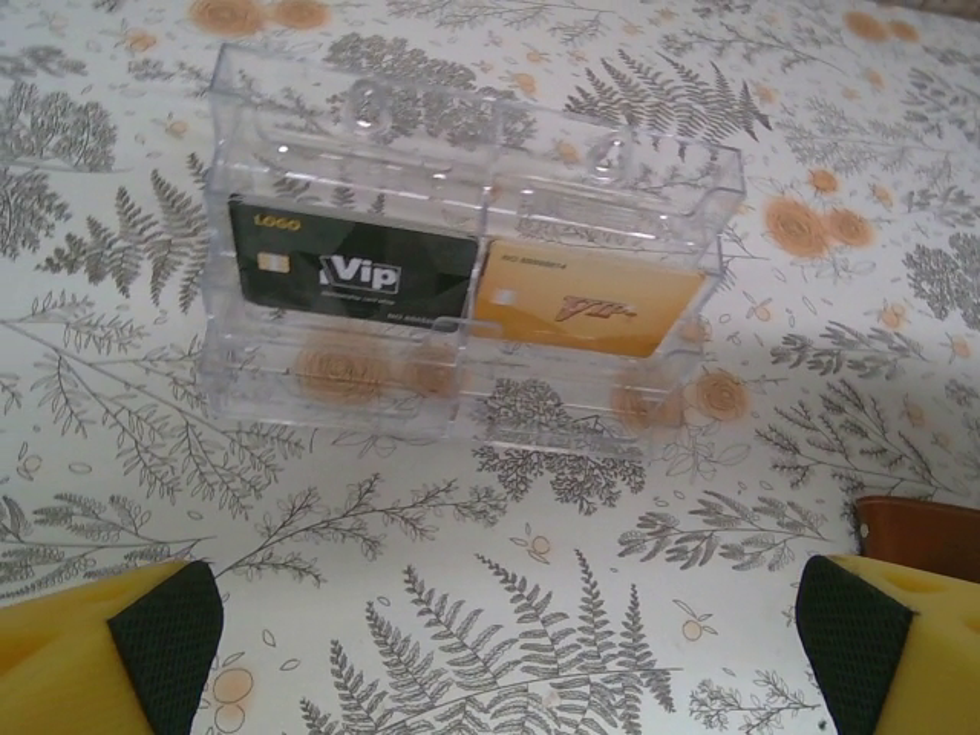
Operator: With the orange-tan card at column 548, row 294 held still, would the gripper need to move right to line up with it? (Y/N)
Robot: Y.
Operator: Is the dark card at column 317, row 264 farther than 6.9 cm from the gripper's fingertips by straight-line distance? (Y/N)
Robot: Y.
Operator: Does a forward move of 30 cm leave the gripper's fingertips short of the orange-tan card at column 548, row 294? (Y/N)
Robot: N.
